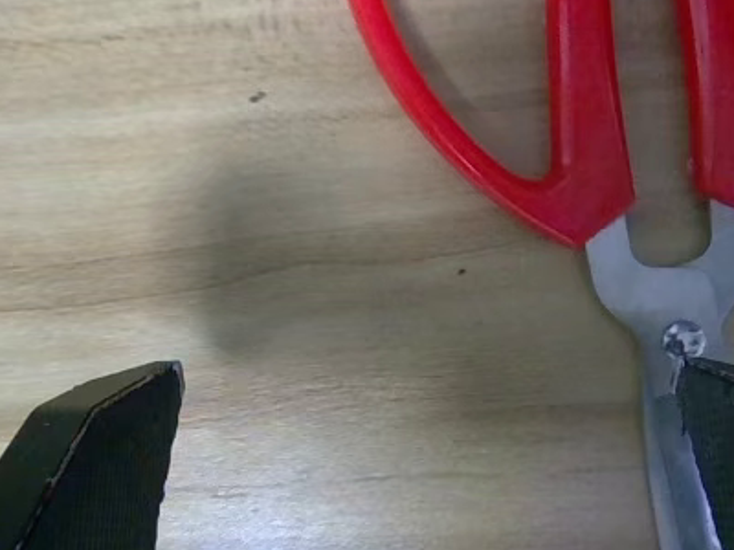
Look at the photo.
Say which is more distant from the camera: the spot at [705, 448] or the spot at [318, 105]. Answer: the spot at [318, 105]
For this image, determine the depth of the spot at [278, 497]. Answer: 12 cm
What distance separates the spot at [283, 470] from the camera? Answer: 12 cm
From the camera, how far is the spot at [433, 440]? Answer: 12 cm
The spot at [268, 244] is how far from the camera? Answer: 12 cm
Need depth of the spot at [28, 296] from the camera. Answer: 12 cm
